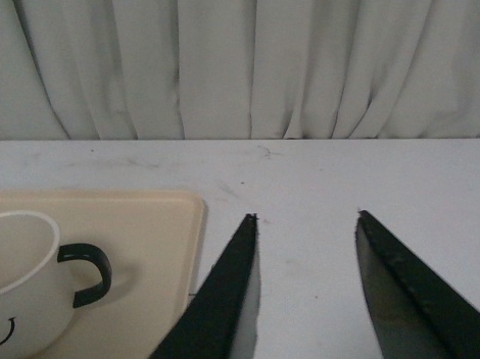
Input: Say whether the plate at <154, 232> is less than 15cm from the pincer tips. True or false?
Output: False
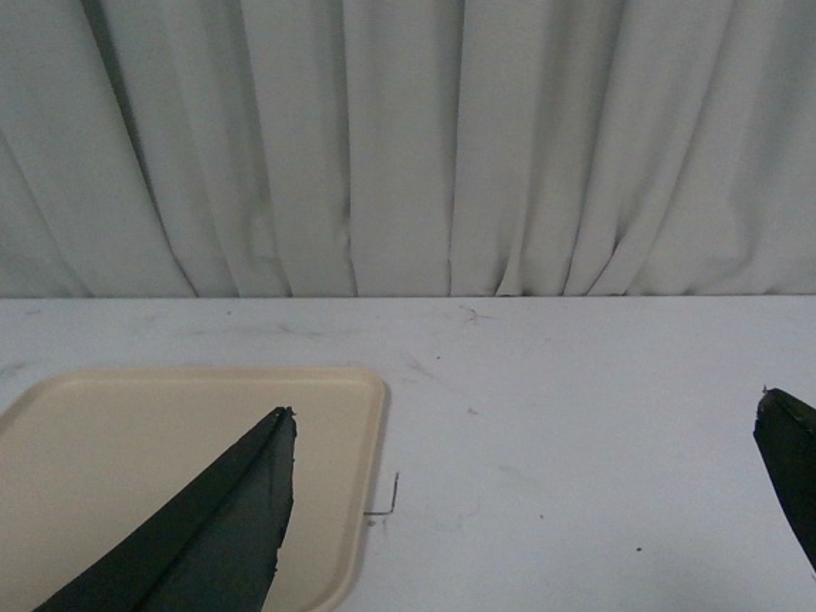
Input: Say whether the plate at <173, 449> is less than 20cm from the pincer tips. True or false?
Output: False
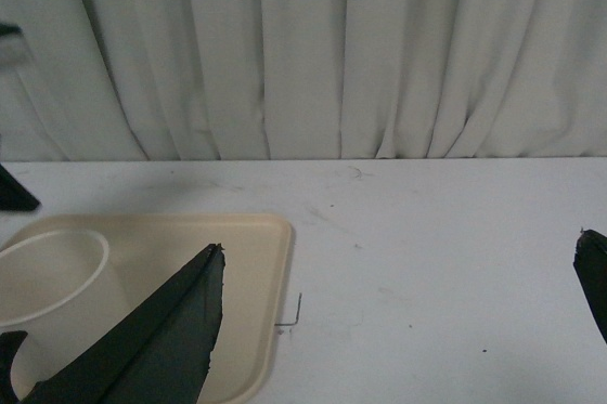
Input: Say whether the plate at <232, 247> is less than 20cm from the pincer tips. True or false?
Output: False
